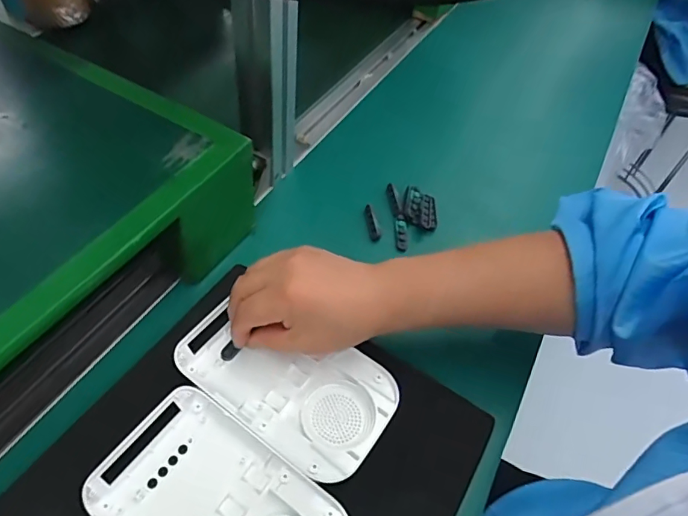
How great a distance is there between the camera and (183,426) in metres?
0.332

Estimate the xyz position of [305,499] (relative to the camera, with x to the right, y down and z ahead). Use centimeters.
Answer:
(-2.5, 15.4, 30.5)

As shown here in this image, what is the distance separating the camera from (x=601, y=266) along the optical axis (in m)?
0.327

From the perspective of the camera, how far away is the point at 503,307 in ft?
1.122

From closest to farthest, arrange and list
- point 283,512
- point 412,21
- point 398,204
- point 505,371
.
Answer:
point 283,512 < point 505,371 < point 398,204 < point 412,21

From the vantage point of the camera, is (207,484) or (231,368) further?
(231,368)

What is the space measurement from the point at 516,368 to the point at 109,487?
31.4cm

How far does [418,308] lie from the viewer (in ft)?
1.120

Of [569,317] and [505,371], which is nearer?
[569,317]

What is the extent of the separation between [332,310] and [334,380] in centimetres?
6.6

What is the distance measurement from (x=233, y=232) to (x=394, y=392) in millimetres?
201

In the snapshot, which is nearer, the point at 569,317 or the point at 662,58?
the point at 569,317

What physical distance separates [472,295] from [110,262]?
0.822 feet

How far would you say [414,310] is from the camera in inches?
13.43

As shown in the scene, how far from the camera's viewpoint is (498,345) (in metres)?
0.411

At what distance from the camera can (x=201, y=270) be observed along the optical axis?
1.372 ft

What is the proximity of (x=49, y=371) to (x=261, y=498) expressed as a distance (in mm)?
205

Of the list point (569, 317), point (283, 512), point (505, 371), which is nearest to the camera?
point (283, 512)

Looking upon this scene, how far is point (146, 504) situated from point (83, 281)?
15.1cm

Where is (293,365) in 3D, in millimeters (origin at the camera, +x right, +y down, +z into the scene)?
(-40, 83, 370)

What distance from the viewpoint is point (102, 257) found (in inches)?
12.46

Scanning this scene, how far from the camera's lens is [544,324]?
0.357 metres

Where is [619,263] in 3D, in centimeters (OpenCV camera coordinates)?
(18.0, 0.3, 32.3)
